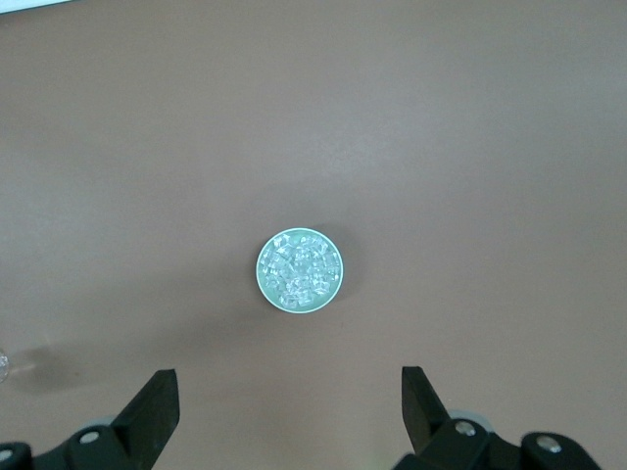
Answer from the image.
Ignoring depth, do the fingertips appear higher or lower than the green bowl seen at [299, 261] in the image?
In the image, the fingertips appear lower than the green bowl seen at [299, 261].
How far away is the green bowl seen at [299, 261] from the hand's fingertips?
The fingertips are 441 mm from the green bowl seen at [299, 261].
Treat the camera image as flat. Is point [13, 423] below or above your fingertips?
In the camera image, point [13, 423] is below the fingertips.
